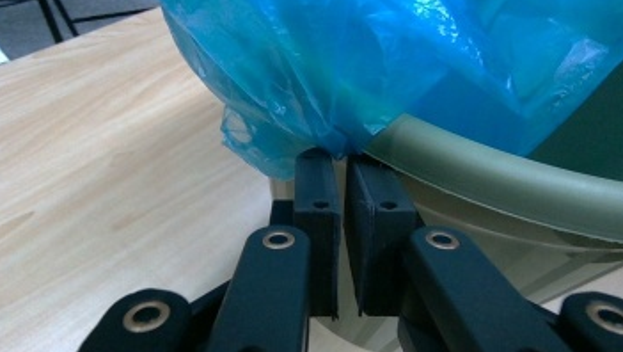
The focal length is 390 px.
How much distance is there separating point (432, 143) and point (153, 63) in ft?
1.250

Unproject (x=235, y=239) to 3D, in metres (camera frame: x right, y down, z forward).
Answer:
(-0.056, 0.046, 0.284)

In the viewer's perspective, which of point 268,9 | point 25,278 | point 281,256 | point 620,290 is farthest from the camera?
point 620,290

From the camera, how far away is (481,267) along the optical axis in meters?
0.063

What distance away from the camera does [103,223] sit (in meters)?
0.281

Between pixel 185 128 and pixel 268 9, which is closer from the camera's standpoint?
pixel 268 9

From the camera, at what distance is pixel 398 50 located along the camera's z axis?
0.104 metres

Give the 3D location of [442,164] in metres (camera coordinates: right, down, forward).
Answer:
(0.032, -0.003, 0.096)

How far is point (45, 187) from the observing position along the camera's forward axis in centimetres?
29.5

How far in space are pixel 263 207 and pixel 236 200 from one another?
0.022 m

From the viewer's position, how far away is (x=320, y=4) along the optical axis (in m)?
0.100

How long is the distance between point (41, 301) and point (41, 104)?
199mm

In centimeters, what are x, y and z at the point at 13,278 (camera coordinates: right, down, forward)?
(-19.9, 6.8, 25.1)

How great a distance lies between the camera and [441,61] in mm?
113

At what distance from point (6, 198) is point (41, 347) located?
0.126 metres

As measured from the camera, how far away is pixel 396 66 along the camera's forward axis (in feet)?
0.364

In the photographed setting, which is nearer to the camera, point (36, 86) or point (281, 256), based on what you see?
point (281, 256)

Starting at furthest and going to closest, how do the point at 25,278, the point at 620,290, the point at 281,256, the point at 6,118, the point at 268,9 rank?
the point at 6,118, the point at 620,290, the point at 25,278, the point at 268,9, the point at 281,256

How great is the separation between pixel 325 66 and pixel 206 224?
214 mm

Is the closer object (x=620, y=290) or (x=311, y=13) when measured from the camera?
(x=311, y=13)

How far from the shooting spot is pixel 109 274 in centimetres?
25.9

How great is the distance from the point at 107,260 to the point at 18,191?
0.331ft

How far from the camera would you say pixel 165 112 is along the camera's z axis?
0.357 metres
